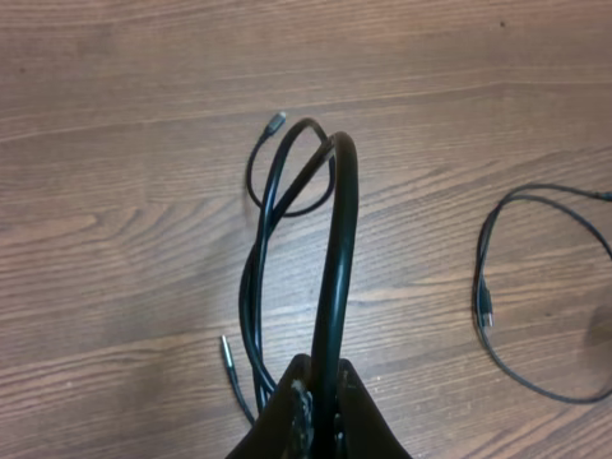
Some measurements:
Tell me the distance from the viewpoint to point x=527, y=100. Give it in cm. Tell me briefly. Along the camera's viewing axis, point x=527, y=100 is 51.7 centimetres out.
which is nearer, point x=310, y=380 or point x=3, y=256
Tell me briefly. Between point x=310, y=380 and point x=3, y=256, the one more in the foreground is point x=310, y=380.
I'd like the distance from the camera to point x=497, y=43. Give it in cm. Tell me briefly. Point x=497, y=43 sits 53.3 centimetres from the camera.
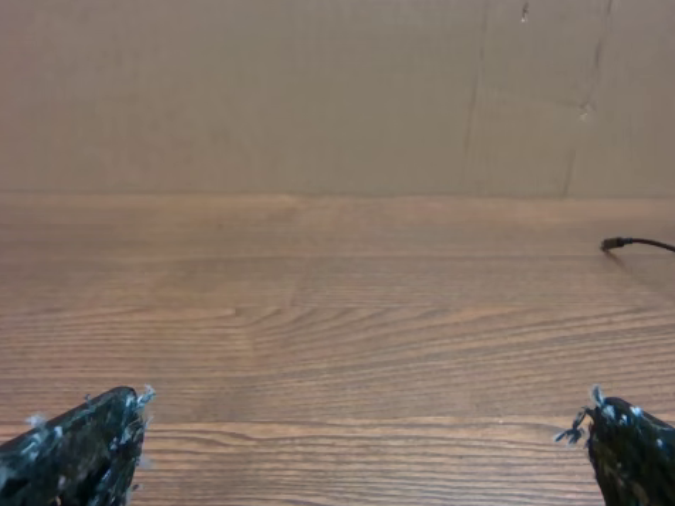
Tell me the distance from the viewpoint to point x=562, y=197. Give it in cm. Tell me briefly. Along the camera's viewing axis, point x=562, y=197 is 61.4 centimetres out.
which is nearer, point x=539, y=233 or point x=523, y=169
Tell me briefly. Between point x=539, y=233 and point x=523, y=169, the one more in the foreground is point x=539, y=233.
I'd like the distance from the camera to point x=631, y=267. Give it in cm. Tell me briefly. Point x=631, y=267 sits 45.8 centimetres from the camera.
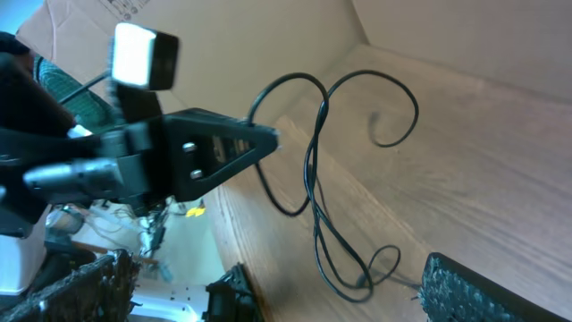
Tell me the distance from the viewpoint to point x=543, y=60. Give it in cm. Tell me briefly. Along the camera's viewing axis, point x=543, y=60 is 52.3 centimetres out.
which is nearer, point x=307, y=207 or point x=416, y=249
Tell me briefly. Between point x=307, y=207 and point x=416, y=249, the one more in the foreground is point x=416, y=249.
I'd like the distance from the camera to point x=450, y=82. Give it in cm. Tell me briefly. Point x=450, y=82 sits 72.3 centimetres from the camera.
